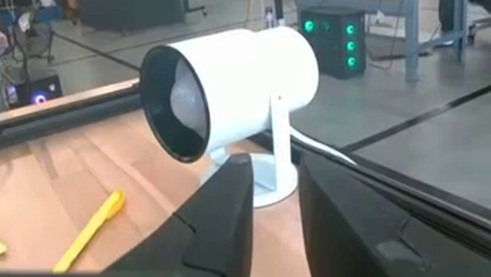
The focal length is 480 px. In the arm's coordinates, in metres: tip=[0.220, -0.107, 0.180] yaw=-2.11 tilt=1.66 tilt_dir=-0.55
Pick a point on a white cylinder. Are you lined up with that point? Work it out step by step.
White cylinder: at (229, 102)
Going straight down, the gripper lands: below the image
Offset right in the image ≈ -0.019 m
Offset up in the image ≈ 0.297 m
Image right, in the arm's axes = (cos(yaw), sin(yaw)) = (cos(-2.11), sin(-2.11)) = (-0.513, -0.858)
Image up, in the arm's axes = (-sin(yaw), cos(yaw)) = (0.858, -0.513)
Move = offset right × image right + offset up × image up = -0.019 × (-0.513, -0.858) + 0.297 × (0.858, -0.513) = (0.265, -0.136) m
Target = tip + move = (0.220, -0.107) + (0.265, -0.136) = (0.485, -0.243) m
Distance to move = √(0.265² + (-0.136)²) = 0.298 m
Lined up (within 0.02 m)? 0.298 ≥ 0.02, so no
